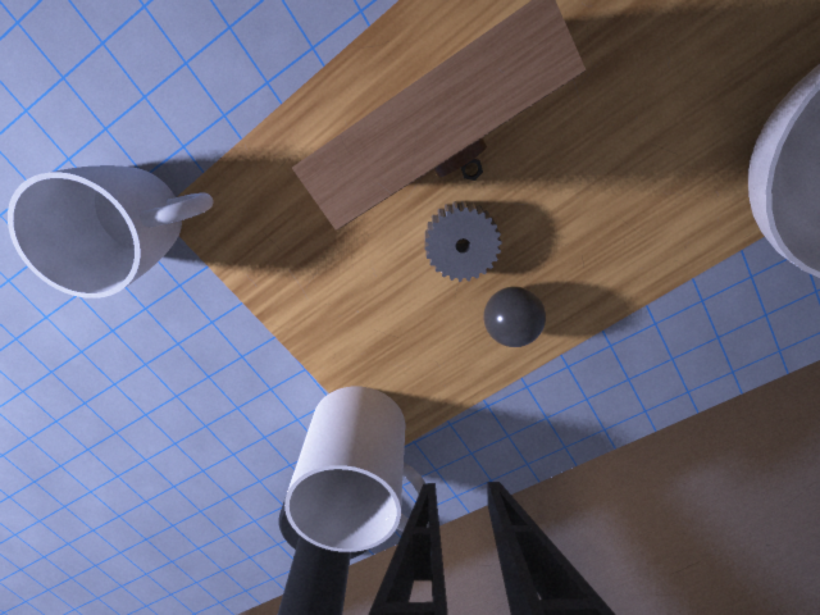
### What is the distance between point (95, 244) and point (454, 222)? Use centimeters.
24.4

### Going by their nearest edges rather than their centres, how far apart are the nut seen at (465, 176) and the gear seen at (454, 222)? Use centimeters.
1.5

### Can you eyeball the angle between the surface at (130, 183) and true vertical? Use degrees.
4

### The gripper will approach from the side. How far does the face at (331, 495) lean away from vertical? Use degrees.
0

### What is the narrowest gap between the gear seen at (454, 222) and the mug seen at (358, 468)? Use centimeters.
11.7

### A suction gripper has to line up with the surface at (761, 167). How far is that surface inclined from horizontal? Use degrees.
81

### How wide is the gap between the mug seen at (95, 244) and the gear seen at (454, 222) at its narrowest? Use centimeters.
13.5

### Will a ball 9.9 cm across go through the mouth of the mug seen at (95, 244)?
Nope

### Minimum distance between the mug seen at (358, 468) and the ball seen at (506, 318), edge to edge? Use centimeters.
10.2

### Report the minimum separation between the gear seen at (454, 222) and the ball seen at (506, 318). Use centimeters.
1.8

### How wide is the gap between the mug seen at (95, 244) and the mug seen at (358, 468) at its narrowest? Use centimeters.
15.7

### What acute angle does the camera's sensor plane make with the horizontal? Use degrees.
24

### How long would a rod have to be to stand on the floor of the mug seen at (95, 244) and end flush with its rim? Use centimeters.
6.4

